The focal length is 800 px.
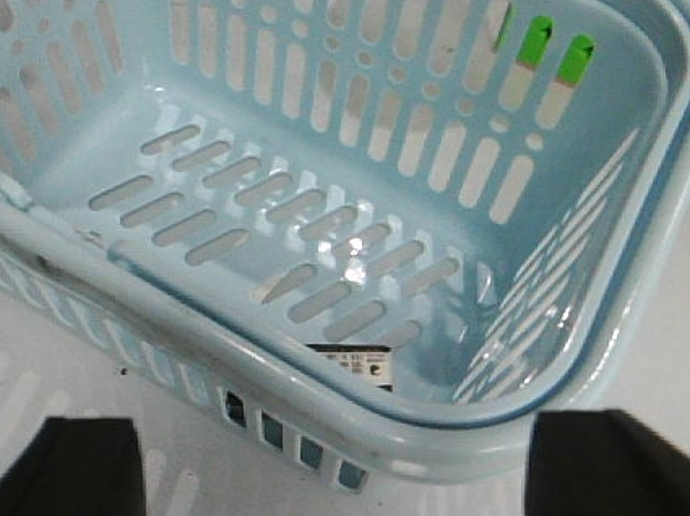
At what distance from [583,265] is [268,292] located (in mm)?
205

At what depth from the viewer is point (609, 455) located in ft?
0.335

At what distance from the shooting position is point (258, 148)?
1.561 ft

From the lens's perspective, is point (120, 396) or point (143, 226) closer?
point (120, 396)

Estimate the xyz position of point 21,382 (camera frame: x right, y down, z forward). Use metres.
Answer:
(-0.161, 0.062, 0.396)

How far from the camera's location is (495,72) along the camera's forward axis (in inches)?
14.50

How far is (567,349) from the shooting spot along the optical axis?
22.8 centimetres

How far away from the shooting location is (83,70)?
437 millimetres

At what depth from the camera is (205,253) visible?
43.5 cm

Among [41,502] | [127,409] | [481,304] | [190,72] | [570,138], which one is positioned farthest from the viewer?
[190,72]

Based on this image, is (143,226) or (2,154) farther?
(143,226)

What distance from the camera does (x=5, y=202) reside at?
0.765 feet

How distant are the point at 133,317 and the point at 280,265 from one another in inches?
8.41

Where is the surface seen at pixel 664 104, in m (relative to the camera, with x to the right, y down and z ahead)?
(0.116, -0.056, 0.296)

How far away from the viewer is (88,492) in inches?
3.64

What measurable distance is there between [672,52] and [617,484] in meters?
0.252

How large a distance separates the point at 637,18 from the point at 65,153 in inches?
12.03

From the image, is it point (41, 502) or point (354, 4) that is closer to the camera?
point (41, 502)

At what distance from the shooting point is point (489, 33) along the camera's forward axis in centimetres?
36.9

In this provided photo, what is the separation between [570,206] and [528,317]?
86 mm

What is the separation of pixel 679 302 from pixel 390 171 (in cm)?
17.9

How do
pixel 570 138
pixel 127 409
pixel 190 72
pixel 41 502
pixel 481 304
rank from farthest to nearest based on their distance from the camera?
1. pixel 190 72
2. pixel 481 304
3. pixel 127 409
4. pixel 570 138
5. pixel 41 502

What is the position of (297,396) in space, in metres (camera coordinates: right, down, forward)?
(-0.013, 0.037, 0.213)
